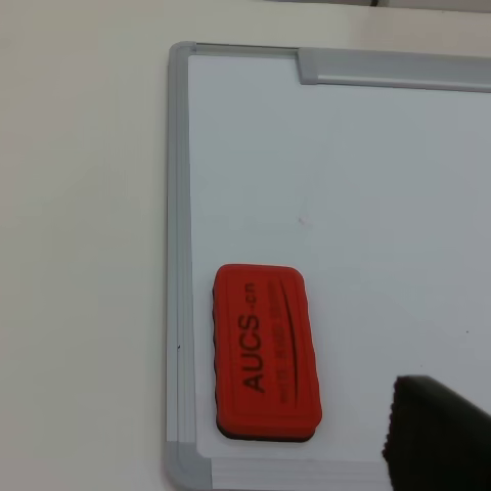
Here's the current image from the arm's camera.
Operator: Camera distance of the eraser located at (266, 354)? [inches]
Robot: 14.6 inches.
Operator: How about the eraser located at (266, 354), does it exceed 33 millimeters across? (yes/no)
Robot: Yes.
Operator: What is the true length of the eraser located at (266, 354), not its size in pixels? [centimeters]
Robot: 11.2 centimeters.
